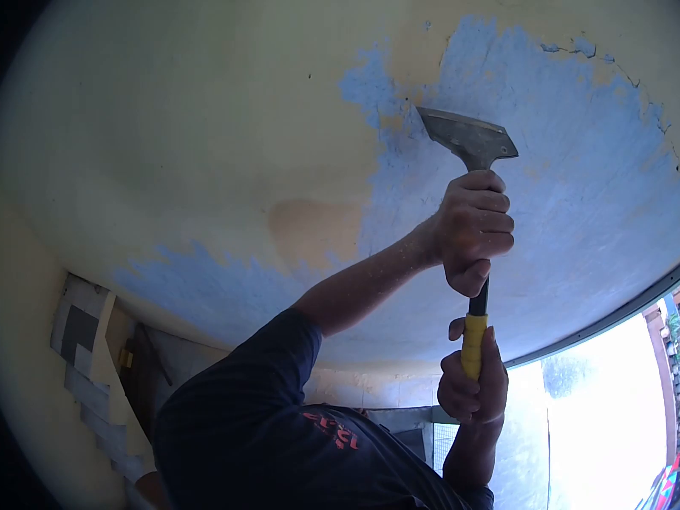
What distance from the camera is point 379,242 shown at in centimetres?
42.3

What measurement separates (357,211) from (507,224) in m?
0.21

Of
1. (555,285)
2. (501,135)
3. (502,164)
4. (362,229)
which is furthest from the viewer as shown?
(555,285)

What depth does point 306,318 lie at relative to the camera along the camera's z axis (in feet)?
1.15

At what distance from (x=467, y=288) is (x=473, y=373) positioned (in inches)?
3.74

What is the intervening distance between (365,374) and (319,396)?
45.7 centimetres

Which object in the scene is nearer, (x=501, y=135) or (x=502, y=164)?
(x=501, y=135)

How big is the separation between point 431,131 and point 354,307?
0.23m

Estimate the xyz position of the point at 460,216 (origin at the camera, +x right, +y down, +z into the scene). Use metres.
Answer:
(0.098, -0.031, 0.198)

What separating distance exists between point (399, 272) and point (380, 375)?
2.13m

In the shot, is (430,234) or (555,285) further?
(555,285)

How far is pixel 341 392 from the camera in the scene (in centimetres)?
209.0

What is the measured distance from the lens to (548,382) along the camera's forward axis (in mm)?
2311

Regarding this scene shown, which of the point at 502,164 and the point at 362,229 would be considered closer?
the point at 502,164

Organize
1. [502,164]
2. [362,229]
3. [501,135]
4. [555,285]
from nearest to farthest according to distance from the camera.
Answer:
[501,135] < [502,164] < [362,229] < [555,285]

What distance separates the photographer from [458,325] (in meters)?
0.23

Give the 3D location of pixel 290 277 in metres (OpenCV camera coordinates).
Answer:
(-0.110, 0.051, 0.571)

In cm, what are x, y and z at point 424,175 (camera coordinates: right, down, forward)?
(10.0, -9.5, 29.2)

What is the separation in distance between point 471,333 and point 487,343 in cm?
2.0

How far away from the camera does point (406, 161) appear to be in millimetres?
278

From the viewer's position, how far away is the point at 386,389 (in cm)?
207.0

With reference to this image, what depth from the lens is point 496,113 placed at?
203 mm

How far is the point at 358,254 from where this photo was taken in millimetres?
452
